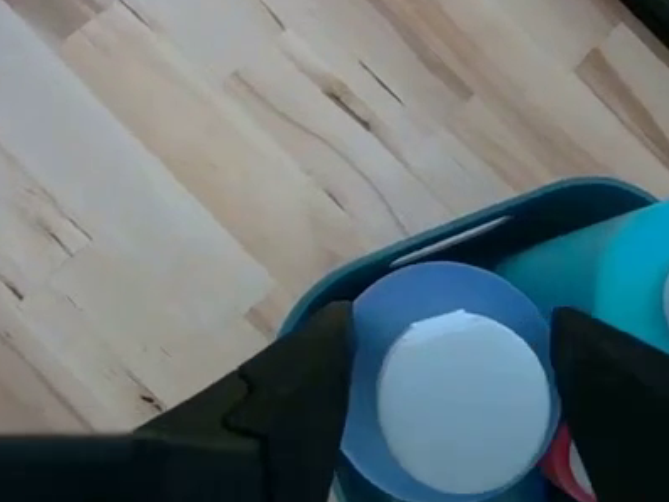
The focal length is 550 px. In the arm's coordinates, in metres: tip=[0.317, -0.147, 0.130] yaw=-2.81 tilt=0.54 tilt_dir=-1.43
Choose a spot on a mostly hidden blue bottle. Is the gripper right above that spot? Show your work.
Mostly hidden blue bottle: pixel (444, 381)
Going straight down, the gripper lands at: (455, 326)
Error right in the image ≈ -0.005 m
Error up in the image ≈ -0.009 m
Image right, in the arm's axes = (cos(yaw), sin(yaw)) = (cos(-2.81), sin(-2.81)) = (-0.946, -0.326)
Image up, in the arm's axes = (-sin(yaw), cos(yaw)) = (0.326, -0.946)
Move = error right * image right + error up * image up = -0.005 * (-0.946, -0.326) + (-0.009) * (0.326, -0.946) = (0.002, 0.010) m
New position = tip + move = (0.317, -0.147) + (0.002, 0.010) = (0.319, -0.137) m
Length of the move = sqrt(0.002^2 + 0.010^2) = 0.010 m
Lined up (within 0.02 m)? 0.010 < 0.02, so yes
